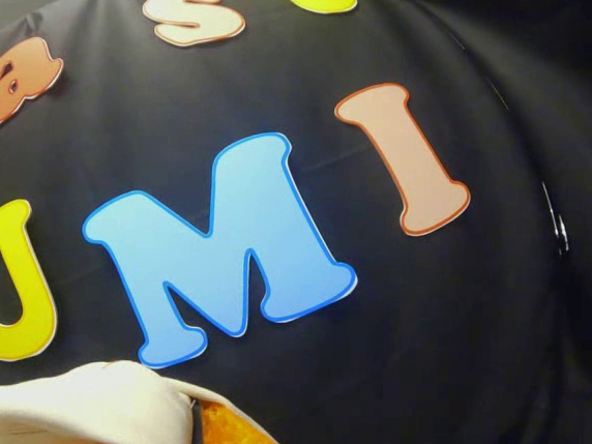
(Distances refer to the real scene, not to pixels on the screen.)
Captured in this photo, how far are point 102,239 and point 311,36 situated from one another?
0.579m

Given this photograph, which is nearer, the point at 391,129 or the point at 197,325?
the point at 197,325

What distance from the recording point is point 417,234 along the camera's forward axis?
0.549m

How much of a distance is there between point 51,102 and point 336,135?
520 mm

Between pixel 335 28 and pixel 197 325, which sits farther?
pixel 335 28

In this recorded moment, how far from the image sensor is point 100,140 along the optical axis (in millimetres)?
461

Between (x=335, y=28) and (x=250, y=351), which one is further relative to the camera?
(x=335, y=28)

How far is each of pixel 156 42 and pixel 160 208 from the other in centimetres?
38.0

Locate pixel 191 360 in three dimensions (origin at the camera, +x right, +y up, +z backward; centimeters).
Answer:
(-14.6, -23.8, -44.1)

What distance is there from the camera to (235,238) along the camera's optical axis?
1.544ft

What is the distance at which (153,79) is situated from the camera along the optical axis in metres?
0.494

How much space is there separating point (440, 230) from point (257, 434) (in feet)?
1.792

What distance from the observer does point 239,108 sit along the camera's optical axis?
0.510m

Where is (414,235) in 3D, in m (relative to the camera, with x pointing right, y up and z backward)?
(0.207, -0.021, -0.547)

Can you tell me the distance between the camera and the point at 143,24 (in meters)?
0.513

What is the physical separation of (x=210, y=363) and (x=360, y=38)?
74.7cm

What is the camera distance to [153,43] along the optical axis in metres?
0.507

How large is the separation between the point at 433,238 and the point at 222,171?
38.2 cm

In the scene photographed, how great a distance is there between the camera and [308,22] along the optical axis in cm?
57.9

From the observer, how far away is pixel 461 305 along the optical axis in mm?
576

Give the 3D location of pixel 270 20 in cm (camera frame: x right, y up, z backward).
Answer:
(-0.9, 46.5, -56.3)
